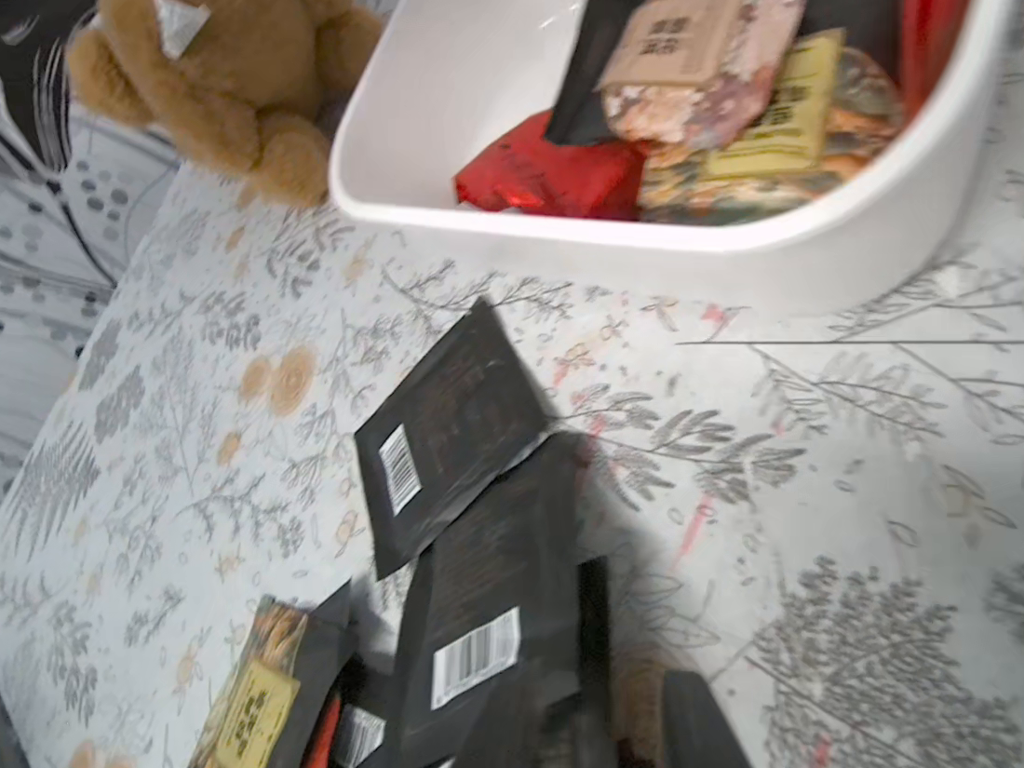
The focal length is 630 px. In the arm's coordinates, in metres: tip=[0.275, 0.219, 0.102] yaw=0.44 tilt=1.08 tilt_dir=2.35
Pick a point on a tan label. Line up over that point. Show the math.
Tan label: pixel (675, 33)
Where the gripper would land: (779, 719)
Offset right in the image ≈ 0.007 m, after correcting for the viewing angle (in raw pixels, the point is left of the landing spot)
Offset up in the image ≈ 0.191 m
Image right, in the arm's axes = (cos(yaw), sin(yaw)) = (cos(0.44), sin(0.44)) = (0.905, 0.426)
Image up, in the arm's axes = (-sin(yaw), cos(yaw)) = (-0.426, 0.905)
Move = offset right × image right + offset up × image up = 0.007 × (0.905, 0.426) + 0.191 × (-0.426, 0.905) = (-0.075, 0.176) m
Target = tip + move = (0.275, 0.219) + (-0.075, 0.176) = (0.200, 0.395) m
Distance to move = √((-0.075)² + 0.176²) = 0.191 m
Lined up before moving (within 0.02 m)? 0.191 ≥ 0.02, so no
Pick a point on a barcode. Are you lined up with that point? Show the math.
Barcode: pixel (483, 650)
Where the gripper would land: (779, 719)
Offset right in the image ≈ -0.078 m
Offset up in the image ≈ 0.017 m
Image right, in the arm's axes = (cos(yaw), sin(yaw)) = (cos(0.44), sin(0.44)) = (0.905, 0.426)
Image up, in the arm's axes = (-sin(yaw), cos(yaw)) = (-0.426, 0.905)
Move = offset right × image right + offset up × image up = -0.078 × (0.905, 0.426) + 0.017 × (-0.426, 0.905) = (-0.078, -0.018) m
Target = tip + move = (0.275, 0.219) + (-0.078, -0.018) = (0.197, 0.201) m
Distance to move = √((-0.078)² + (-0.018)²) = 0.080 m
Lined up (within 0.02 m)? 0.080 ≥ 0.02, so no
